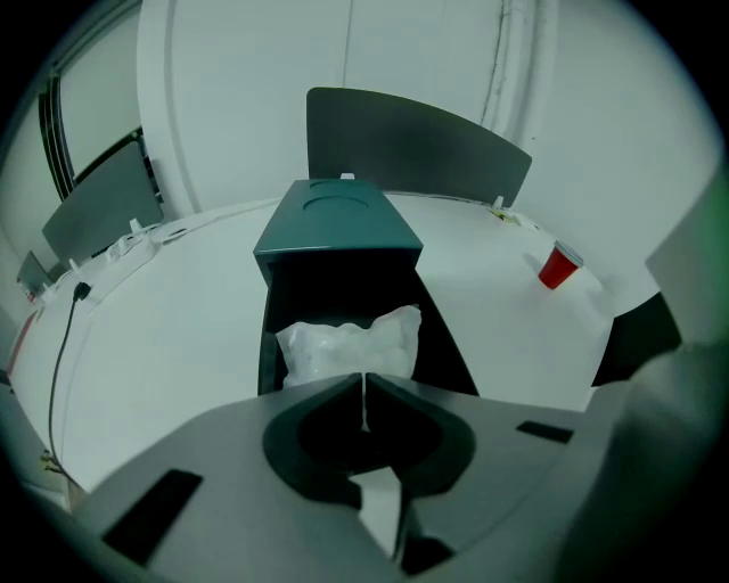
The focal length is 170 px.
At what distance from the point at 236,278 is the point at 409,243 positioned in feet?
0.726

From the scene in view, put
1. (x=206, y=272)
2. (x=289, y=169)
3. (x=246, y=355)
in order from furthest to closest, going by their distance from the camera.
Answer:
(x=289, y=169)
(x=206, y=272)
(x=246, y=355)

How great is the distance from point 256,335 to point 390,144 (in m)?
0.481

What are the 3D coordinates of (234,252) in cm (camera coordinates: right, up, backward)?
(-21.1, 6.3, -23.7)

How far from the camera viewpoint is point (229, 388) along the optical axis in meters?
0.117

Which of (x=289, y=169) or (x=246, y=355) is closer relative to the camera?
(x=246, y=355)

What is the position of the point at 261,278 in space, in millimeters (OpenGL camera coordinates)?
(-134, 16, -205)

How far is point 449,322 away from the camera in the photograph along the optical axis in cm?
18.2

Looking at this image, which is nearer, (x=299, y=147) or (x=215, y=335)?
(x=215, y=335)

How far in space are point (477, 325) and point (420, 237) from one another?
186mm

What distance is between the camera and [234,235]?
0.270 m

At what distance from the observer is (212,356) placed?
131 mm

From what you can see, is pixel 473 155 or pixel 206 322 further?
pixel 473 155

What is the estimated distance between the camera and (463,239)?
12.57 inches

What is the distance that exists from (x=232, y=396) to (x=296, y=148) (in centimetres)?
56.0

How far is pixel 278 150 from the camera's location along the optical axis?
368 mm

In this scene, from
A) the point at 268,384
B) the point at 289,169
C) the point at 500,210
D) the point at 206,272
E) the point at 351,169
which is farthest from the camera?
the point at 500,210

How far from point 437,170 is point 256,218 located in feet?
1.625

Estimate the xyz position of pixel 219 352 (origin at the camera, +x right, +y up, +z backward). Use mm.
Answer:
(-144, -61, -136)

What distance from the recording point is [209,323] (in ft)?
0.502

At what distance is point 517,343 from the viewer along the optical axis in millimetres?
168

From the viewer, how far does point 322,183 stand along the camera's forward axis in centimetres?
26.8

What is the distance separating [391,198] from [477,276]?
1.032 ft
